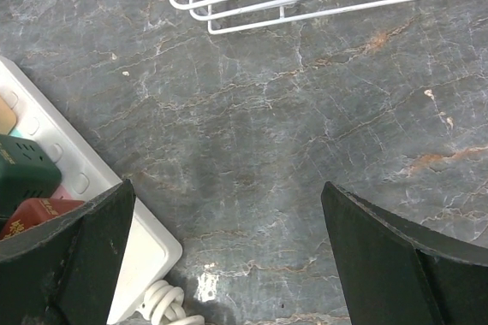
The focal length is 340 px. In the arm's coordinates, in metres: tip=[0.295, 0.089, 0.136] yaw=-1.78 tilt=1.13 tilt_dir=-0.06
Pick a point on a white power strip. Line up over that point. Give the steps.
White power strip: pixel (152, 251)
Spot straight below the gripper: (277, 205)
Error right in the picture: about -0.092 m
Error up in the picture: about -0.034 m
Picture right, in the arm's axes = (cos(yaw), sin(yaw)) = (cos(-1.78), sin(-1.78)) = (-0.208, -0.978)
Picture up, in the arm's axes = (-sin(yaw), cos(yaw)) = (0.978, -0.208)
Move = error right * picture right + error up * picture up = -0.092 * (-0.208, -0.978) + (-0.034) * (0.978, -0.208) = (-0.014, 0.097) m
New position = tip + move = (0.295, 0.089) + (-0.014, 0.097) = (0.281, 0.186) m
Distance to move = sqrt((-0.014)^2 + 0.097^2) = 0.098 m
Lined up to begin with (within 0.02 m)? 0.098 >= 0.02, so no
